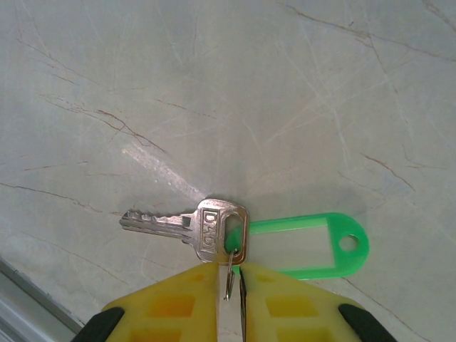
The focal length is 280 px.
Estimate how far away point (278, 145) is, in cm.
9.4
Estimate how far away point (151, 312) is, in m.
0.067
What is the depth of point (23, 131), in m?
0.119
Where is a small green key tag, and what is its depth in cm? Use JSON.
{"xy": [274, 251], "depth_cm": 10.0}
